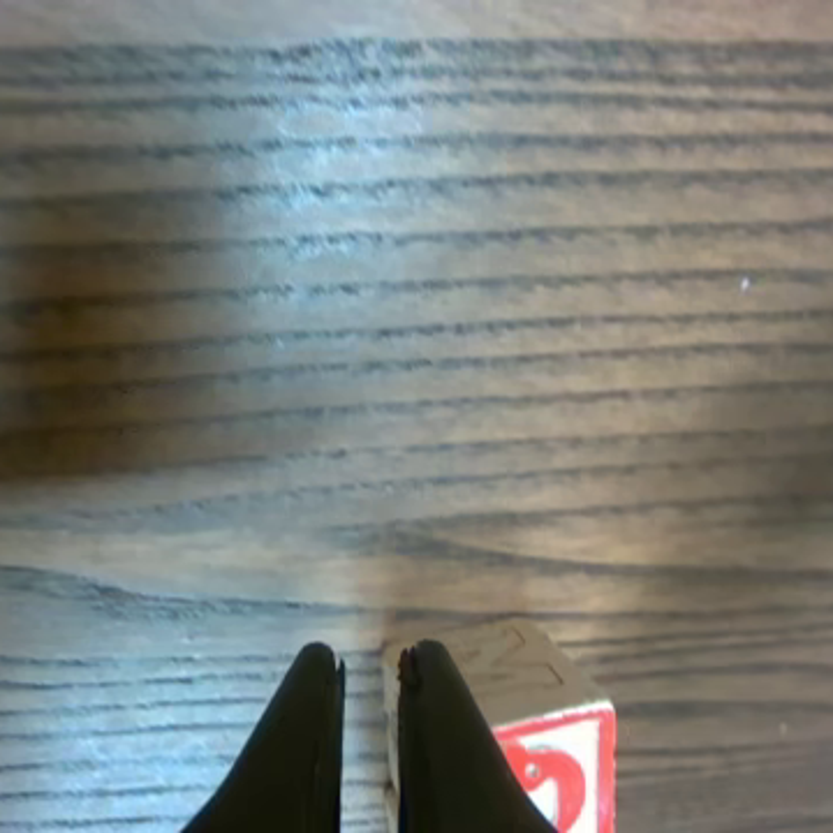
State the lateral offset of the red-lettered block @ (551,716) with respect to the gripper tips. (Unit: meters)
Probably 0.029 m to the right.

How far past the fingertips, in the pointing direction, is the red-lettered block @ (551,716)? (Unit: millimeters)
Roughly 11 mm ahead of the tips.

